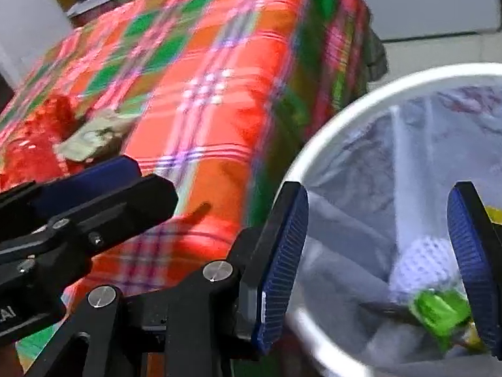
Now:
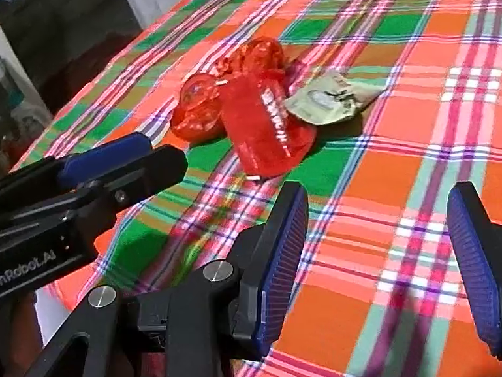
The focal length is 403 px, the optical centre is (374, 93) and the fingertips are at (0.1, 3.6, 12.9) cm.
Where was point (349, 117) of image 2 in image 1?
[103, 148]
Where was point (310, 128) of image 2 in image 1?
[79, 165]
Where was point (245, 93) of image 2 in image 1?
[42, 147]
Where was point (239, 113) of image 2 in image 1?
[37, 166]
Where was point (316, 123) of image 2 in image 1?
[80, 160]
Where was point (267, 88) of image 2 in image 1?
[59, 139]
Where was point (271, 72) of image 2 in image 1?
[62, 124]
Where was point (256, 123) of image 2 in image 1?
[49, 172]
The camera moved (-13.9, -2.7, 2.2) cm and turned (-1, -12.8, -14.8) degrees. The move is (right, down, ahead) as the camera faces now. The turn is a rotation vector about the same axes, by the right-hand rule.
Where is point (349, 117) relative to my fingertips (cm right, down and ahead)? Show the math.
Match in image 1: (103, 148)
Lens distortion: too large to triangulate
Estimated depth ≈ 29.4 cm
Right of the camera = (x - centre x) * depth / focal length = (349 - 374) * 29.4 / 403 = -1.8 cm
Down from the camera = (y - centre y) * depth / focal length = (117 - 93) * 29.4 / 403 = 1.8 cm
From the fingertips = (right, down, depth) - fingertips = (-1.8, 1.8, 29.4) - (0.1, 3.6, 12.9) = (-1.9, -1.8, 16.5) cm
Between the fingers? no
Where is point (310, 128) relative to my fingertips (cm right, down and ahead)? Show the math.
Match in image 1: (79, 165)
Lens distortion: too large to triangulate
Estimated depth ≈ 29.3 cm
Right of the camera = (x - centre x) * depth / focal length = (310 - 374) * 29.3 / 403 = -4.7 cm
Down from the camera = (y - centre y) * depth / focal length = (128 - 93) * 29.3 / 403 = 2.5 cm
From the fingertips = (right, down, depth) - fingertips = (-4.7, 2.5, 29.3) - (0.1, 3.6, 12.9) = (-4.8, -1.1, 16.4) cm
Between the fingers? no
